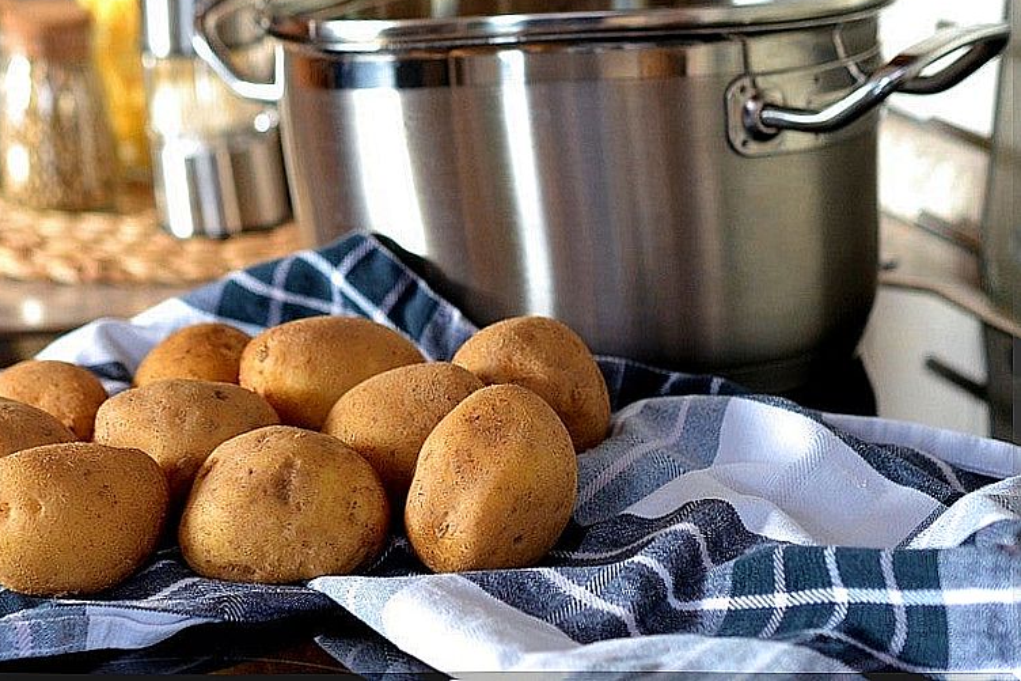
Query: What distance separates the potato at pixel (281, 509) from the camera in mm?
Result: Estimated at 794 mm.
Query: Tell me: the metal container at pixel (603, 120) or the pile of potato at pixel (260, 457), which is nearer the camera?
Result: The pile of potato, I think.
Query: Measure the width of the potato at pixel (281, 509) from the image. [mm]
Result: About 65 mm across.
